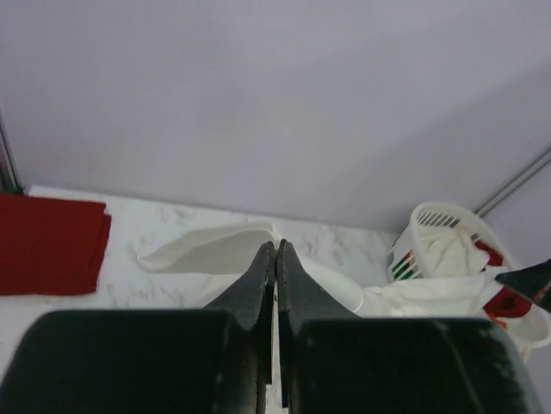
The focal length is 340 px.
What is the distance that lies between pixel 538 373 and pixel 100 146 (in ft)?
3.672

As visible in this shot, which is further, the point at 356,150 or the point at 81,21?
the point at 356,150

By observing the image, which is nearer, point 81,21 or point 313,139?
point 81,21

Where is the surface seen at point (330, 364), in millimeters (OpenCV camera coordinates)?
(5, 14, 31)

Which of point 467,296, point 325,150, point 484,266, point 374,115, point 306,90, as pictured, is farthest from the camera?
point 484,266

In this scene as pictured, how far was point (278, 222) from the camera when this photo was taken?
90.8cm

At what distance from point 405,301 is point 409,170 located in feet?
1.238

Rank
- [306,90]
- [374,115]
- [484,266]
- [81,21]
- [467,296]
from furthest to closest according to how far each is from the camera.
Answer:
1. [484,266]
2. [374,115]
3. [306,90]
4. [467,296]
5. [81,21]

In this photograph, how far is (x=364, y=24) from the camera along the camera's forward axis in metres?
0.560

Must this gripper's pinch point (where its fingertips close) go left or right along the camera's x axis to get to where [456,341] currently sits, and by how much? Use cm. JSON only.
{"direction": "right", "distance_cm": 1.8}

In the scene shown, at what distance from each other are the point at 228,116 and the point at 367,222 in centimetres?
53.7

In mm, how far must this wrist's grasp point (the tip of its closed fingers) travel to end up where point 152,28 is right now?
522

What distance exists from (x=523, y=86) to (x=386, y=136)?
291mm

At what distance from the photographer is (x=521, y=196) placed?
0.903 m

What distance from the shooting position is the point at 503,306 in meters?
0.845

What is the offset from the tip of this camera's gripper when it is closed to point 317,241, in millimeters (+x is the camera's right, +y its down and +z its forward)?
(101, 73, 764)

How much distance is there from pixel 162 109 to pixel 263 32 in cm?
23.8

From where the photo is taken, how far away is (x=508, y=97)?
706 millimetres

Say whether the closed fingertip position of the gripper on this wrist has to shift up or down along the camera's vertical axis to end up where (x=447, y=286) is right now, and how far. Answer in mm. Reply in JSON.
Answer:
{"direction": "down", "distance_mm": 119}

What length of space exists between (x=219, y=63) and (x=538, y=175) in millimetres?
848

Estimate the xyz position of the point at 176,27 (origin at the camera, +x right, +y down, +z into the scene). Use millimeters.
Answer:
(-164, -286, 529)

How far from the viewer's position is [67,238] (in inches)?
25.28

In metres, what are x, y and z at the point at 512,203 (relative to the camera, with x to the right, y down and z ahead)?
(0.643, -0.012, 0.924)

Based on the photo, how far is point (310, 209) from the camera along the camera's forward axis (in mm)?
913

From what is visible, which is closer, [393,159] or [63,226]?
[63,226]

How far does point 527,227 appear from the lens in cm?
88.2

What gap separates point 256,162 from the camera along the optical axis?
2.512ft
